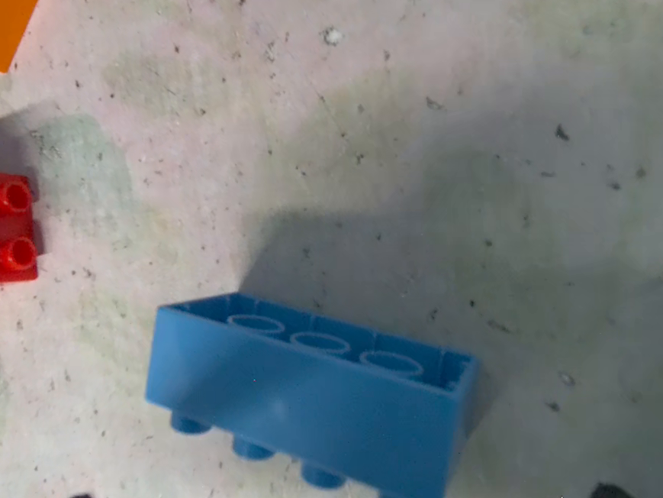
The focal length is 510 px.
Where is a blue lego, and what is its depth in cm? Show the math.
Position in the image: (306, 402)
Edge pixels: (149, 361), (462, 444)
Apparent span = √((462 − 149)² + (444 − 361)²) = 324 px
True span ≈ 6.4 cm
Depth = focal length × true span ÷ apparent span = 510 × 6.4 ÷ 324 = 10.1 cm
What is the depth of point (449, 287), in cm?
11.7
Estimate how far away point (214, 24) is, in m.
0.143
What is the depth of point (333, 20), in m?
0.130
